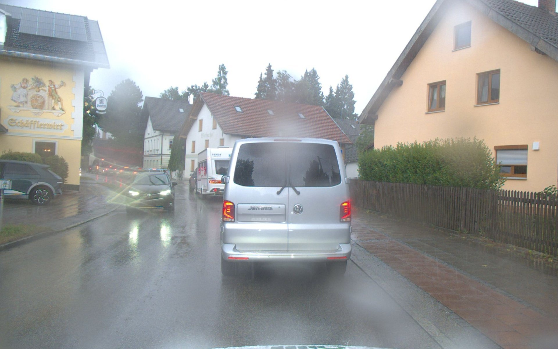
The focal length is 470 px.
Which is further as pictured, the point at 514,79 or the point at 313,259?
the point at 514,79

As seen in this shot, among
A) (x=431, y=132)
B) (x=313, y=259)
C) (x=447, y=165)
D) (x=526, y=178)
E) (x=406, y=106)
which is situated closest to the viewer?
(x=313, y=259)

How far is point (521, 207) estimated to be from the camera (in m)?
8.88

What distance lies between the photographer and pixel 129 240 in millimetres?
10398

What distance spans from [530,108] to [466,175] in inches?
259

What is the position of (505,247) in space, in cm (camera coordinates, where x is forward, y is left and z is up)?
(897, -425, -139)

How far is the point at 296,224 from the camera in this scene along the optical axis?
6227 millimetres

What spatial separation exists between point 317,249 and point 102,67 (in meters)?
22.8

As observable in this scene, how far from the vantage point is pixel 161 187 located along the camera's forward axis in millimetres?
17844

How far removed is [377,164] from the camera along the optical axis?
16.8 m

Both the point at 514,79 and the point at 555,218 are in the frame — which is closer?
the point at 555,218

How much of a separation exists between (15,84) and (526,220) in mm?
25080

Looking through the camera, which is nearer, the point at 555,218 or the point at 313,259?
the point at 313,259

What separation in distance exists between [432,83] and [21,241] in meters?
16.3

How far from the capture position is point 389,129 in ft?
73.2

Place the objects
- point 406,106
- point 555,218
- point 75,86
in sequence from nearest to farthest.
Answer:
point 555,218
point 406,106
point 75,86

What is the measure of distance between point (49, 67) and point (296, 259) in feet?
78.7

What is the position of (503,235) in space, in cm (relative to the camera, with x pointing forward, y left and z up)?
(943, -442, -123)

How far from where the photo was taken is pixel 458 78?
18.6 m

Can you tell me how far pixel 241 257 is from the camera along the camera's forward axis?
612cm

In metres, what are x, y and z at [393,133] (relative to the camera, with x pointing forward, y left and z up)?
(22.06, -5.17, 1.69)

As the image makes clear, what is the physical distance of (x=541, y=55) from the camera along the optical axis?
1547 cm

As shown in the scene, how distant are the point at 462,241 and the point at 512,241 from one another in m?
1.64
